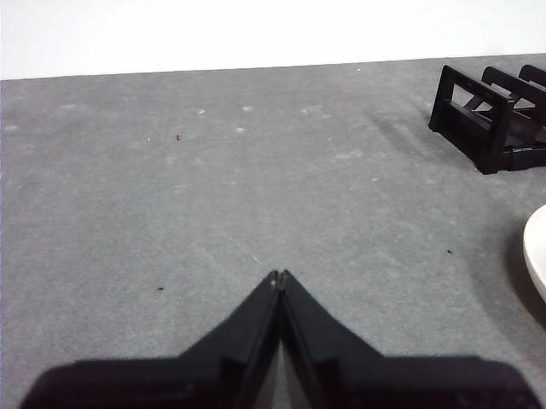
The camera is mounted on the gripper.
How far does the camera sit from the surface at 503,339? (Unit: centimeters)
24.2cm
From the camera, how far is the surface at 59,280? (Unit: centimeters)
28.1cm
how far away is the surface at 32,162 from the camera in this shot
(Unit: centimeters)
42.2cm
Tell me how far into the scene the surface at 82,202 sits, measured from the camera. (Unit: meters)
0.361m
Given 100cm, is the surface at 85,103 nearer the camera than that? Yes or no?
yes
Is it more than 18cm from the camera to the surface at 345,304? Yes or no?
yes
